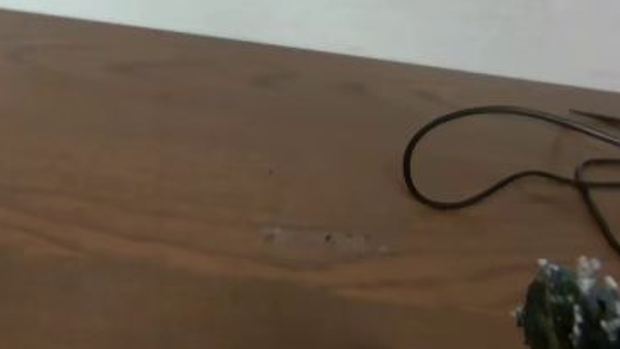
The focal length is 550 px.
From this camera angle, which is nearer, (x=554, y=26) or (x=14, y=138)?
(x=14, y=138)

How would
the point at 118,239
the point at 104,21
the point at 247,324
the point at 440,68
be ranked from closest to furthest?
the point at 247,324
the point at 118,239
the point at 104,21
the point at 440,68

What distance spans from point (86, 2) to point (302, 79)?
25.6 cm

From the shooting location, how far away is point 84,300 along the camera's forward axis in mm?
290

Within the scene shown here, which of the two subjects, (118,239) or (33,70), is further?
(33,70)

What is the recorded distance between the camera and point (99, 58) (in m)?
0.510

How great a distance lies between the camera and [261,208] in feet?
1.239

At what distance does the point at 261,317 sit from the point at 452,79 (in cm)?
39.7

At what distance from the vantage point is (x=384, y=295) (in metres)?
0.337

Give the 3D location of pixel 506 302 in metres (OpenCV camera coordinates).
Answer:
(0.114, 0.075, 0.352)

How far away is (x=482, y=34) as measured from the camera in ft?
2.024

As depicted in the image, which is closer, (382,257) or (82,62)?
(382,257)

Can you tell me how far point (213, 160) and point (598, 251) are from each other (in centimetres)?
27.4

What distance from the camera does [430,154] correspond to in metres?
0.476

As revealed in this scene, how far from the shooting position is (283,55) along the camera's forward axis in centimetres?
58.8

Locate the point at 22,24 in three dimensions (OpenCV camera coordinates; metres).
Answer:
(-0.303, -0.158, 0.540)

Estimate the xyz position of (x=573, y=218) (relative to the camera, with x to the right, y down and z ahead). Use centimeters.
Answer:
(19.0, 3.1, 43.7)

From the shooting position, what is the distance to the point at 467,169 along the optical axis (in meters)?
0.466

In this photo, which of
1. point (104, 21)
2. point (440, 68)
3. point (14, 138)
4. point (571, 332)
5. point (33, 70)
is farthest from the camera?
point (440, 68)

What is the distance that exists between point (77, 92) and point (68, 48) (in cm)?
9.0

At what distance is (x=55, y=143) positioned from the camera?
0.391m

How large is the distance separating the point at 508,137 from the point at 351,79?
0.156 metres

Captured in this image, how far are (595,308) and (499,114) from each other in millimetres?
498
